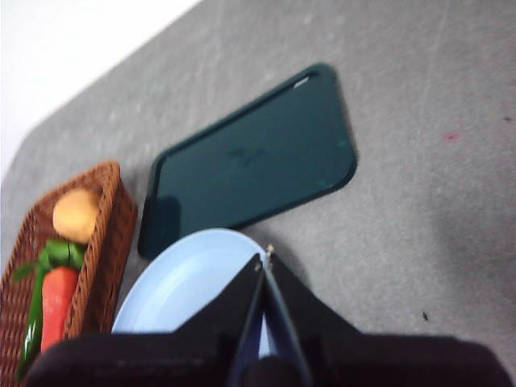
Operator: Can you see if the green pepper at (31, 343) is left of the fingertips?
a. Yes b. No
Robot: a
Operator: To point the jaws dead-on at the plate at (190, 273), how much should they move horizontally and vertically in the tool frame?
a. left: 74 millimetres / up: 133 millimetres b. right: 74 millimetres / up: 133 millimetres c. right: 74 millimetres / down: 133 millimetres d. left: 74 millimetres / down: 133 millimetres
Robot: d
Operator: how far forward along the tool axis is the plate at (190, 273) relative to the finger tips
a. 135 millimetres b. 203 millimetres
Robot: b
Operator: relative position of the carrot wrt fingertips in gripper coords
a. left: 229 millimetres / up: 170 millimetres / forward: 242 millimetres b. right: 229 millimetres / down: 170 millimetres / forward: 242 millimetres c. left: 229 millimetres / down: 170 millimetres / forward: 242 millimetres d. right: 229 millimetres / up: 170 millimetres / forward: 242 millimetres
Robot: c
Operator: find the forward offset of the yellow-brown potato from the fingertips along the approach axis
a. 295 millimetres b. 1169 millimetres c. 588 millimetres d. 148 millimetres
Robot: a
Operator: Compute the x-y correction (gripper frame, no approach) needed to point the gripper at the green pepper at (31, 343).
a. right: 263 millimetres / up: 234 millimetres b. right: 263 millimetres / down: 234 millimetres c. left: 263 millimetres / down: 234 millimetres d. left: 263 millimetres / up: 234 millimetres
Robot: c
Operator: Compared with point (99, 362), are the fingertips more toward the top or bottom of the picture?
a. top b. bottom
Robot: a
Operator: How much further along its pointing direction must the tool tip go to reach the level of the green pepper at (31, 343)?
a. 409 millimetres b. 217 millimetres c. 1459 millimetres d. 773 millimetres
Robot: b
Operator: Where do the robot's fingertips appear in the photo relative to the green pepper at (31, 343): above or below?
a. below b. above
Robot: b
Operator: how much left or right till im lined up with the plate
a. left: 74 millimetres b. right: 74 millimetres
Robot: a
